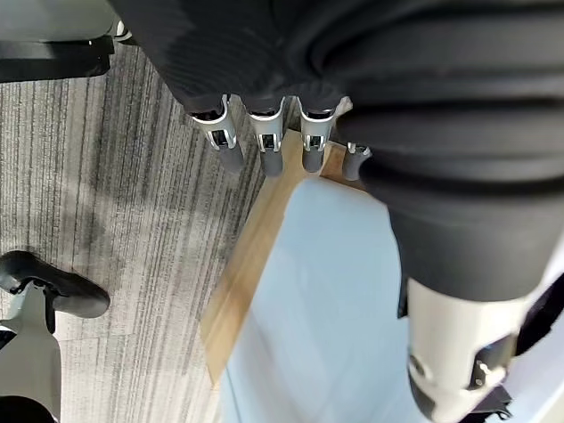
[INFO] more distant of the point at (163, 40) / the point at (101, 32): the point at (101, 32)
[INFO] 3D distance between the point at (494, 342) and the point at (449, 273): 2.3 cm
[INFO] depth separation the point at (494, 342) to the point at (181, 107): 45.0 cm
[INFO] distance from camera to the point at (235, 154): 16.6 cm
[INFO] the point at (257, 258) observed depth: 56.1 cm
[INFO] estimated depth of the point at (449, 273): 5.9 cm
[INFO] measured distance the point at (235, 154) to the point at (181, 107): 40.8 cm
